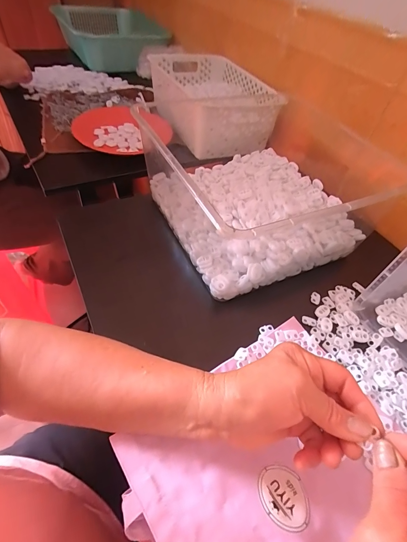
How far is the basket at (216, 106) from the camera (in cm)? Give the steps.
Edges: (154, 100), (285, 100)
True size ≈ 30.0 cm
Size in the image = 285 - 154 = 131 px
Focal length ≈ 290 px
Depth = focal length * true size / size in the image = 290 * 30.0 / 131 = 66.4 cm
